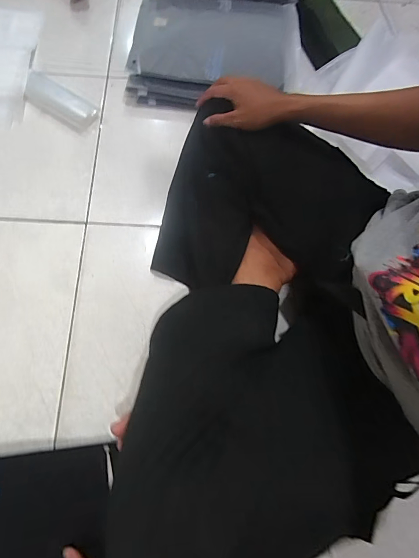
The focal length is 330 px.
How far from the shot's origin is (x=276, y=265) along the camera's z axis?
574 millimetres

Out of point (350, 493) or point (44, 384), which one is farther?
point (44, 384)

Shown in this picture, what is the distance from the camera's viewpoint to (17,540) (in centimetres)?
44.8

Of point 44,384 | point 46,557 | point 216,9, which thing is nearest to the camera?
point 46,557

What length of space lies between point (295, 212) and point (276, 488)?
1.212 feet

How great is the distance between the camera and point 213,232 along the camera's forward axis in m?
0.555

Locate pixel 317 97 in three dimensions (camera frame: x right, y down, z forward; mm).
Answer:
(162, -280, 479)

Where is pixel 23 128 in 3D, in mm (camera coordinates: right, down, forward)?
(-418, -339, 628)

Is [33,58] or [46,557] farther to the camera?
[33,58]

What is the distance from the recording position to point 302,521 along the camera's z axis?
44.8 cm

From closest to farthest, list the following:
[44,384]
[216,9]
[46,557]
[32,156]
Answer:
[46,557] < [44,384] < [32,156] < [216,9]

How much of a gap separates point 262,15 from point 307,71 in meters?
0.193

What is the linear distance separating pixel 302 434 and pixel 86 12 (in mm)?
1070

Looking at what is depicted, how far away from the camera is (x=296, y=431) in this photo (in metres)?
0.506

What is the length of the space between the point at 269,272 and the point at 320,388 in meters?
0.176

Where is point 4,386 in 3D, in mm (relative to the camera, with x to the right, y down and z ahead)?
(-333, 166, 527)

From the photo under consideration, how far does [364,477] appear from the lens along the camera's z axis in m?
0.484

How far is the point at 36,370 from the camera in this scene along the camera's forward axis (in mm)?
538

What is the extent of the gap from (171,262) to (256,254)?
155 millimetres

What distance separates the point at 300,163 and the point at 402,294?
318mm

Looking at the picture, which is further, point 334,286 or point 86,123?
point 86,123

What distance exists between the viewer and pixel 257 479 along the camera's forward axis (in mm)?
471

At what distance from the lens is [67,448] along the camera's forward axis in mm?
522
